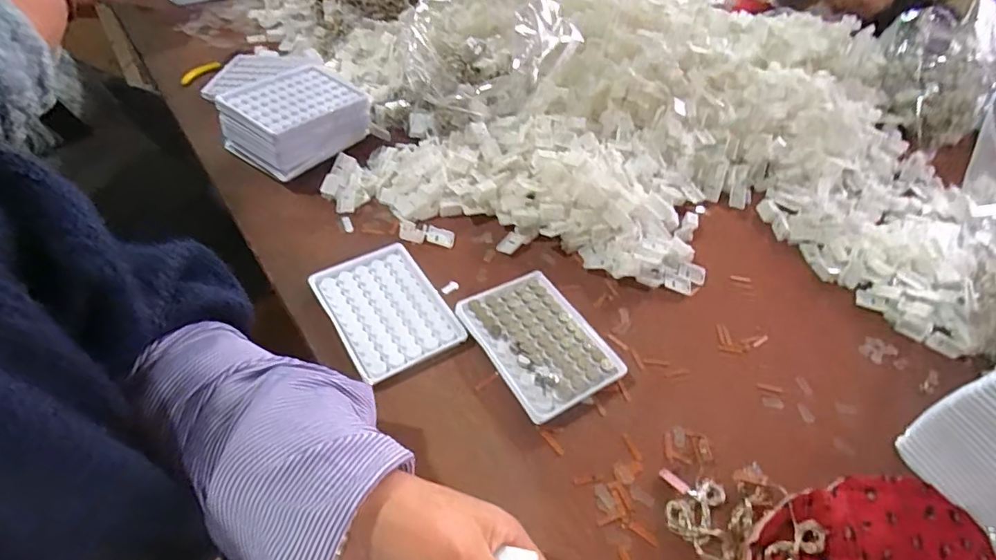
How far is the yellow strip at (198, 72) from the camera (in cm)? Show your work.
Edges: (180, 83), (220, 62)
Physical size ~ 6.2 cm
Apparent size = sqrt((220 - 180)**2 + (83 - 62)**2) = 45 px
Focal length ~ 510 px
Distance = focal length * physical size / apparent size = 510 * 6.2 / 45 = 70.3 cm
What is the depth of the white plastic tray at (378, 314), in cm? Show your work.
Edges: (357, 256), (417, 364)
Physical size ~ 11.0 cm
Apparent size = sqrt((417 - 357)**2 + (364 - 256)**2) = 124 px
Distance = focal length * physical size / apparent size = 510 * 11.0 / 124 = 45.2 cm
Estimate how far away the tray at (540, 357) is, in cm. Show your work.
Edges: (500, 284), (583, 401)
Physical size ~ 12.5 cm
Apparent size = sqrt((583 - 500)**2 + (401 - 284)**2) = 143 px
Distance = focal length * physical size / apparent size = 510 * 12.5 / 143 = 44.6 cm
